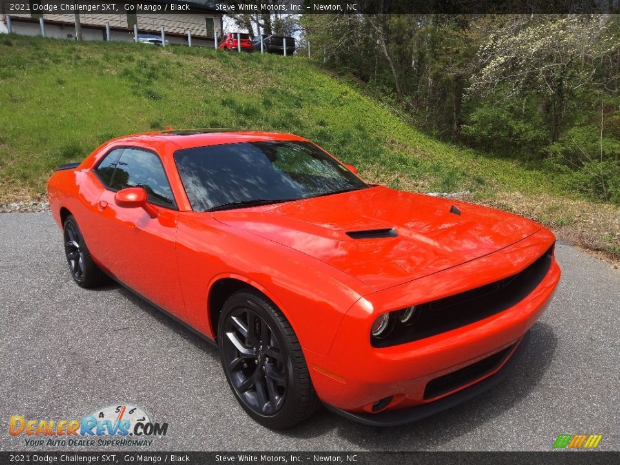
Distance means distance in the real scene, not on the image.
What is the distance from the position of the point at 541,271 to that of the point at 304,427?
61.1 inches

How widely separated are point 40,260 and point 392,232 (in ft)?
13.7

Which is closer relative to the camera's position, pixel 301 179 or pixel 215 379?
pixel 215 379

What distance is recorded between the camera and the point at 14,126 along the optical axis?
37.8ft

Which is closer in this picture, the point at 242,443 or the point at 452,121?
the point at 242,443

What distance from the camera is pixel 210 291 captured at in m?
2.50

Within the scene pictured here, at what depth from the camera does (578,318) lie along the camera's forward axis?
350 centimetres

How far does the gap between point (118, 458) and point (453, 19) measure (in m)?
23.9

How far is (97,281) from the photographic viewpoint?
4121 millimetres

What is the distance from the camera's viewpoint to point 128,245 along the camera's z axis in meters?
3.20

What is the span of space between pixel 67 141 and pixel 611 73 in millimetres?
16276

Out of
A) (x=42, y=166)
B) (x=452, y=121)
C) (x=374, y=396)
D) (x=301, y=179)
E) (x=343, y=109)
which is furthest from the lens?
(x=452, y=121)

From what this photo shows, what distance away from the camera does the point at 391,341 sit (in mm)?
1918

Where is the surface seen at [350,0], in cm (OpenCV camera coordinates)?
(190, -1093, 2202)

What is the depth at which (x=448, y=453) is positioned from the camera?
212 centimetres

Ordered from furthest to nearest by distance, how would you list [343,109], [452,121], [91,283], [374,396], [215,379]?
[452,121] > [343,109] > [91,283] > [215,379] > [374,396]

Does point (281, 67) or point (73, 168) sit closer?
point (73, 168)

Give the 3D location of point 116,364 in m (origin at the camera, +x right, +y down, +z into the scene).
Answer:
(-1.22, 0.83, 2.94)

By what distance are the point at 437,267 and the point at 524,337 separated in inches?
39.2

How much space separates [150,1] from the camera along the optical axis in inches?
1395

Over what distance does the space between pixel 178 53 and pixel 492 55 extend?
12.3 metres

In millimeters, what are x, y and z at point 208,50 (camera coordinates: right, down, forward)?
(-4388, -7921, 20312)

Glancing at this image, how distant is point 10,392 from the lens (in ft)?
8.67
